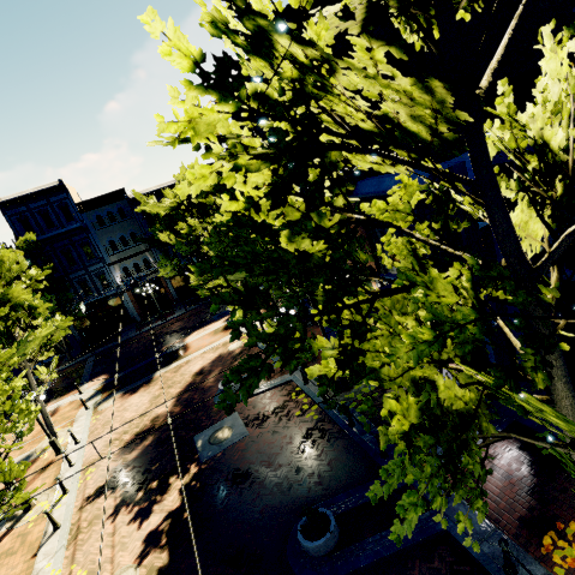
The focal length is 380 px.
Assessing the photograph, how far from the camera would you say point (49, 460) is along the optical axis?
19984 millimetres

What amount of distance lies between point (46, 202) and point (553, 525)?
40.4 meters

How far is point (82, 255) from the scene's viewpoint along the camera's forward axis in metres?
37.5

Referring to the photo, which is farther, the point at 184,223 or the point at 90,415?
the point at 184,223

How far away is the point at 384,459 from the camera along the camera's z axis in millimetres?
11880

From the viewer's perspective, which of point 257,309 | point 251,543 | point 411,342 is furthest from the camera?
point 251,543

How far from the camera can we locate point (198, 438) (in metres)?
17.0

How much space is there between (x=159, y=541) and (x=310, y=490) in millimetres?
5041

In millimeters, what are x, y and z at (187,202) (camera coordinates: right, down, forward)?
(-6060, -5285, 24242)

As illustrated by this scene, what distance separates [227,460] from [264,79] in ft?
48.3

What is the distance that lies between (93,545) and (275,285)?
34.8 ft

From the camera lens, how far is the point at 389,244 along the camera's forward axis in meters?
7.37

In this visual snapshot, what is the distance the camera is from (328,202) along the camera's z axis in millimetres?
5186

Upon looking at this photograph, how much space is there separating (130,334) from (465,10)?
3604 centimetres

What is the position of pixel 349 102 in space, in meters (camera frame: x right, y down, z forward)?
(0.67, -1.96, 3.99)

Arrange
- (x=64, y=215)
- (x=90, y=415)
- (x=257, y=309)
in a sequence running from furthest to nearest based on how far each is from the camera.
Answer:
(x=64, y=215)
(x=90, y=415)
(x=257, y=309)

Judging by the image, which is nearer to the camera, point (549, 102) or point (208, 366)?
point (549, 102)

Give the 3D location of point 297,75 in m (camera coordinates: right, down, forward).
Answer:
(0.11, -2.24, 4.00)

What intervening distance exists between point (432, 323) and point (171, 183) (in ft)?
101

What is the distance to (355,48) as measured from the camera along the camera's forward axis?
9.66ft

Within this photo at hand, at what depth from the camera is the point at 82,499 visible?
16.2m

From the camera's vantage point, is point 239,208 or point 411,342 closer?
point 411,342

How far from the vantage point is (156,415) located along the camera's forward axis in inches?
802
